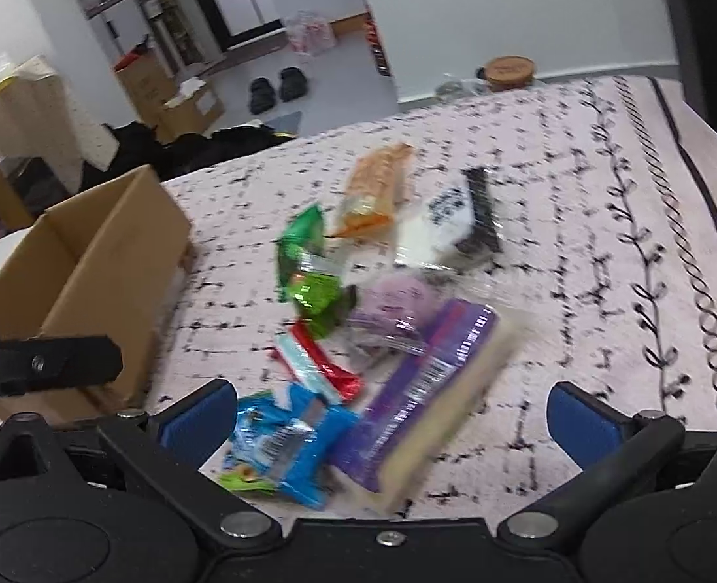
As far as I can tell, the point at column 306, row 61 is 219.0 cm from the camera.
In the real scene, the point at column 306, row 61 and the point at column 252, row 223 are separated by 206.5 cm, point to point.
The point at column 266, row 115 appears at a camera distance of 184.4 cm.
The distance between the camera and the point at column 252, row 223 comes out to 42.4 cm.
